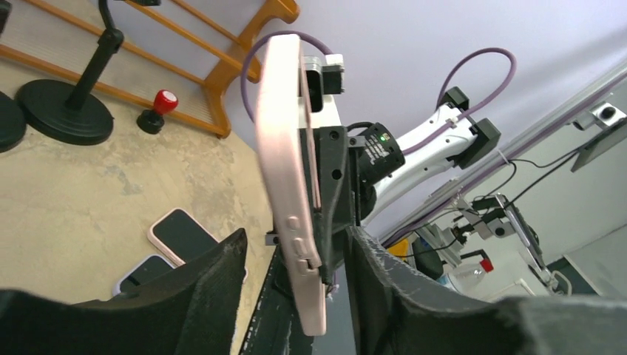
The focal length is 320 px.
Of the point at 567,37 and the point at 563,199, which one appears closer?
the point at 567,37

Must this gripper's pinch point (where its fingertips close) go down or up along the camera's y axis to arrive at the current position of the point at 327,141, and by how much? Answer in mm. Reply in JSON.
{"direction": "up", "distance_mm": 55}

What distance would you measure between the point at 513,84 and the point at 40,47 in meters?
0.902

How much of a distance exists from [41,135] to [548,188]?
2882mm

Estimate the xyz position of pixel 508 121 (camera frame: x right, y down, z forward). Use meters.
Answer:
(0.455, -0.141, 0.754)

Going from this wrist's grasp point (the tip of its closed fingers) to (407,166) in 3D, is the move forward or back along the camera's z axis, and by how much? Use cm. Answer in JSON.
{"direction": "forward", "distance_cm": 27.4}

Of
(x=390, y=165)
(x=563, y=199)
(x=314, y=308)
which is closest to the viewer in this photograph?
(x=314, y=308)

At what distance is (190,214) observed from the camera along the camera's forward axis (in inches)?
19.83

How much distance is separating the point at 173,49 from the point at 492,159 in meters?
0.796

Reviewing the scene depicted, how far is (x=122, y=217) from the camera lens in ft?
1.350

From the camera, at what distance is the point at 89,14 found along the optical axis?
24.20 inches

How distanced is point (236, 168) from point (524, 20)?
2.225ft

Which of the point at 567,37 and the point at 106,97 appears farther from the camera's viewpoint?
the point at 567,37

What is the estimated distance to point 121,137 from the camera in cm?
50.0

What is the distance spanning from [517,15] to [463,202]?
44.0 centimetres

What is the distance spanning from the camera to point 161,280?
0.088 m

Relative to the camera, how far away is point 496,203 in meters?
0.717

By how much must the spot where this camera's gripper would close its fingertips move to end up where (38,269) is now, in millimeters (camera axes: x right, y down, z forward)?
(-268, 63, 162)

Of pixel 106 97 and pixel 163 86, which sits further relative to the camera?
pixel 163 86

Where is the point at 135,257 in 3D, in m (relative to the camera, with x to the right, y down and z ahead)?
(-0.226, 0.096, 0.391)

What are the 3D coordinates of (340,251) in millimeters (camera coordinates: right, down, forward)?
(16, 50, 226)

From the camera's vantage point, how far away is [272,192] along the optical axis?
0.093m

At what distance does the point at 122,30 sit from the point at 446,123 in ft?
2.127

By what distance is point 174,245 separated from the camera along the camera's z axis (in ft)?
1.436

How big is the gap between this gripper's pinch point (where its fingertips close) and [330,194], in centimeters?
7.2

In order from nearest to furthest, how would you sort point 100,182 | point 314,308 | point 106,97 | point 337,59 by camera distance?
1. point 314,308
2. point 337,59
3. point 100,182
4. point 106,97

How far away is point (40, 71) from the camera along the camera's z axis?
18.09 inches
